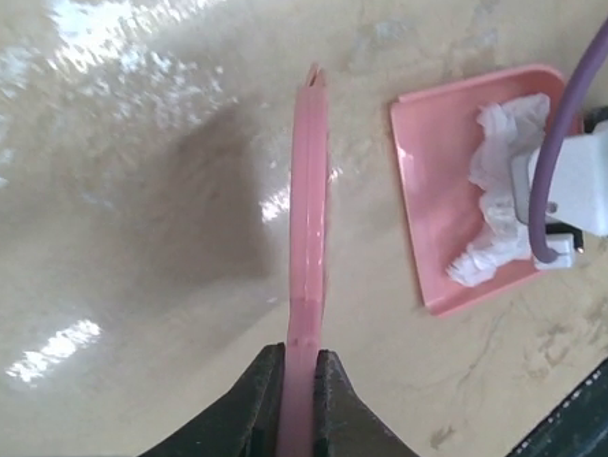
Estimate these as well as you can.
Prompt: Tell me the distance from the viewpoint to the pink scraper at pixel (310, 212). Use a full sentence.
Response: The depth of the pink scraper at pixel (310, 212) is 153 millimetres.

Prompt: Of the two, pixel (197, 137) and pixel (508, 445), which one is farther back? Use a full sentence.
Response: In terms of distance to the camera, between pixel (197, 137) and pixel (508, 445) the larger belongs to pixel (508, 445).

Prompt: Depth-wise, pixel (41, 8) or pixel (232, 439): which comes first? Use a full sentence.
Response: In the comparison between pixel (41, 8) and pixel (232, 439), the closer to the camera is pixel (232, 439).

